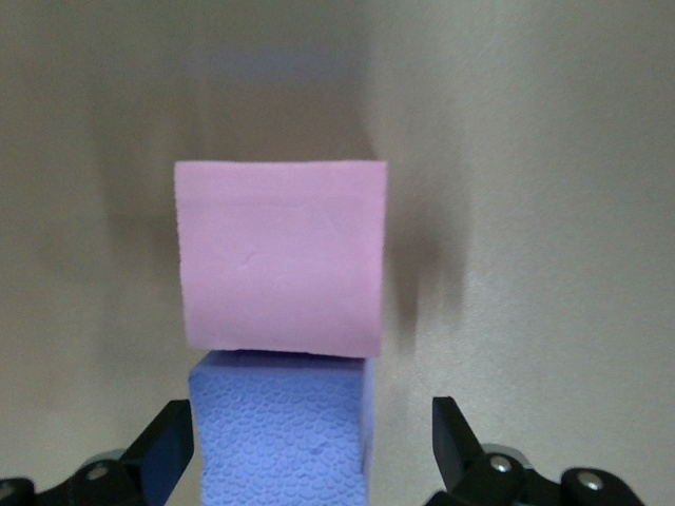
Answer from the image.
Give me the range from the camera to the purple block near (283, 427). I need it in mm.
Approximately 127 millimeters.
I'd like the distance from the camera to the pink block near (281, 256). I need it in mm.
It's about 120 millimeters away.
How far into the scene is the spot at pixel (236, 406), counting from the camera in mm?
Approximately 127 millimeters.
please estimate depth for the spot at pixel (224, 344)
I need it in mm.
Approximately 127 millimeters.
